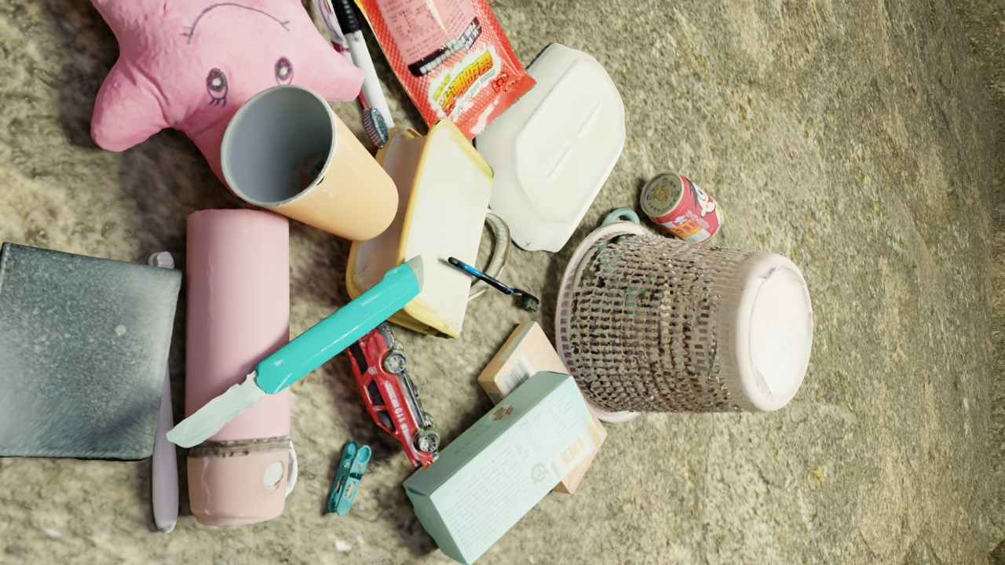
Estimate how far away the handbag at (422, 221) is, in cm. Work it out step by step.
Opposite edges: (447, 120), (401, 326)
Real span across the line of sight ≈ 18.3 cm
Span in pixels = √((447 - 401)² + (326 - 120)²) = 211 px
Focal length ≈ 720 px
Distance from the camera = focal length × real span / span in pixels = 720 × 18.3 / 211 = 62.4 cm
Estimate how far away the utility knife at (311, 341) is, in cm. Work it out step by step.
Opposite edges: (176, 443), (423, 270)
Real span across the line of sight ≈ 19.6 cm
Span in pixels = √((423 - 176)² + (443 - 270)²) = 302 px
Distance from the camera = focal length × real span / span in pixels = 720 × 19.6 / 302 = 46.7 cm
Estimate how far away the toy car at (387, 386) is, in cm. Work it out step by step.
Opposite edges: (369, 332), (426, 466)
Real span across the line of sight ≈ 11.5 cm
Span in pixels = √((426 - 369)² + (466 - 332)²) = 146 px
Distance from the camera = focal length × real span / span in pixels = 720 × 11.5 / 146 = 56.7 cm
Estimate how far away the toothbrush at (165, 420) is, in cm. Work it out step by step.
Opposite edges: (160, 252), (165, 532)
Real span across the line of sight ≈ 18.0 cm
Span in pixels = √((165 - 160)² + (532 - 252)²) = 280 px
Distance from the camera = focal length × real span / span in pixels = 720 × 18.0 / 280 = 46.3 cm
